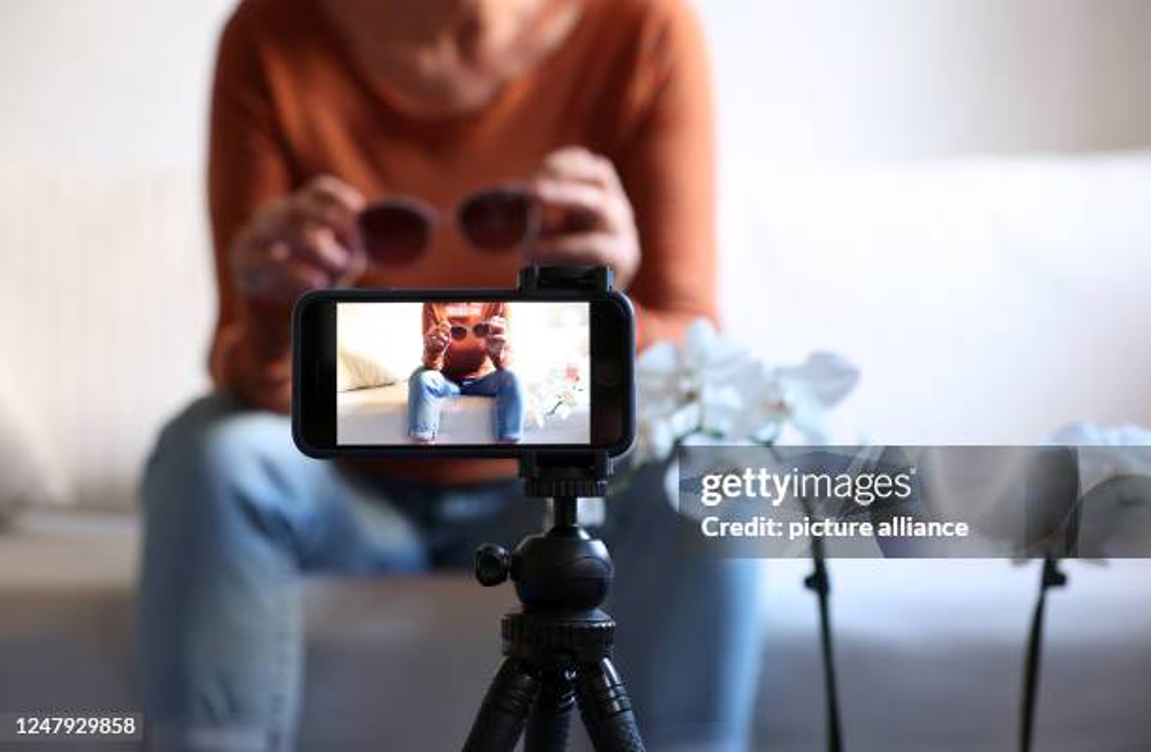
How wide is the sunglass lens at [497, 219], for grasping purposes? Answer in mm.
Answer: About 53 mm.
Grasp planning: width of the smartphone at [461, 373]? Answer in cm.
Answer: About 7.5 cm.
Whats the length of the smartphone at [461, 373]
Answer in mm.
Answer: About 151 mm.
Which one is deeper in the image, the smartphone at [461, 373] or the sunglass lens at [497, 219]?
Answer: The sunglass lens.
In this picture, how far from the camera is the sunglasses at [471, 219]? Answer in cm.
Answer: About 159.4 cm.
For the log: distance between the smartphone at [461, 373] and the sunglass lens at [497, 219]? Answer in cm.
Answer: About 61.6 cm.
